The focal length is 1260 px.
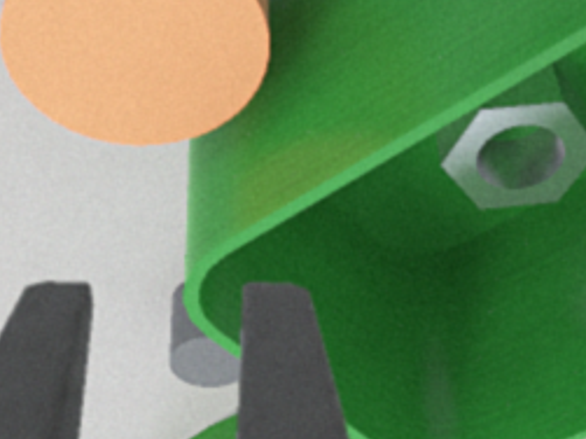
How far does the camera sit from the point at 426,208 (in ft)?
1.086

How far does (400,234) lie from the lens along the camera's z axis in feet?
1.108

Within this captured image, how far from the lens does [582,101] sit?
0.998ft

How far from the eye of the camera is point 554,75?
0.951ft

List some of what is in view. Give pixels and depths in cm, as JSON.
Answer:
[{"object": "nut", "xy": [526, 157], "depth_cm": 30.9}]

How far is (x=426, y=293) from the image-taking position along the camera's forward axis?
0.334 meters

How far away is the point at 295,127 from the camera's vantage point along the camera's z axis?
0.788ft
